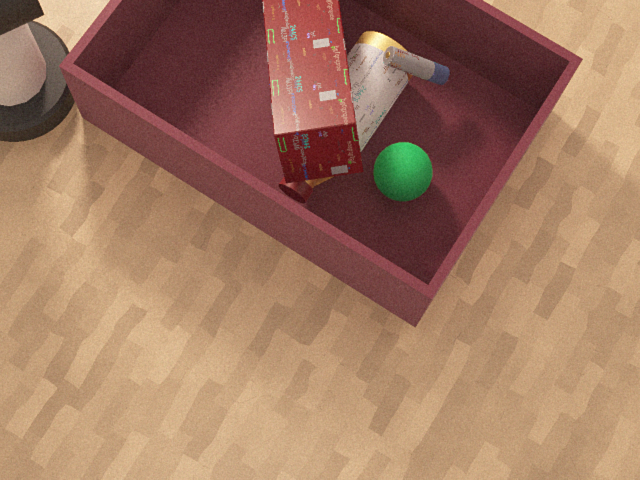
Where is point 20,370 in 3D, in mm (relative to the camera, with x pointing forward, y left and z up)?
(1033, 273, -119)

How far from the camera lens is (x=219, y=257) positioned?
106.8 centimetres

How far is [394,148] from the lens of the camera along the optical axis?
1.049 m

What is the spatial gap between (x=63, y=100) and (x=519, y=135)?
0.440 m

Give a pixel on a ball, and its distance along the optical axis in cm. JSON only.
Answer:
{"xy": [402, 171], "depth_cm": 103.7}

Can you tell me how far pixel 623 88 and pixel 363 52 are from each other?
0.270 m

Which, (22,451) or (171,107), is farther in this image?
(171,107)

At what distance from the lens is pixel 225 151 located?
1.094 m

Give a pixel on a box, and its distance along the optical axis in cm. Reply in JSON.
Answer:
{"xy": [310, 90], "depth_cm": 97.2}

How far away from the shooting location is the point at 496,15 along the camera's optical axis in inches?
39.88

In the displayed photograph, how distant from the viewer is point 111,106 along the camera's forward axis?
1.001 m

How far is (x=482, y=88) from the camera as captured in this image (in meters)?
1.120

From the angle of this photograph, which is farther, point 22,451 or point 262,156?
point 262,156

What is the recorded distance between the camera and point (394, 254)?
1.071m

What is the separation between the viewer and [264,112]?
3.629 feet

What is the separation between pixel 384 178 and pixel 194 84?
0.710ft

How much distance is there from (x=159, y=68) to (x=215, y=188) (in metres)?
0.156

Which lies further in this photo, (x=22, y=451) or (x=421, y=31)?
(x=421, y=31)

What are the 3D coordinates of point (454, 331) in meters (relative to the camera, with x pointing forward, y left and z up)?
(1.056, -0.125, -0.085)
